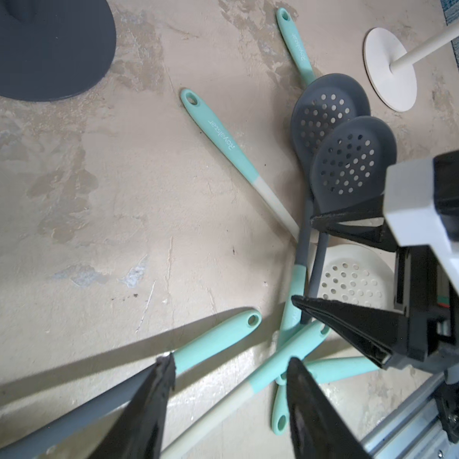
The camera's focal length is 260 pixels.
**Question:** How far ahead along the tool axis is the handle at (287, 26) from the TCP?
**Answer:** Something like 34.0 centimeters.

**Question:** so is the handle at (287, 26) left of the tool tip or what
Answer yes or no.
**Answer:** No.

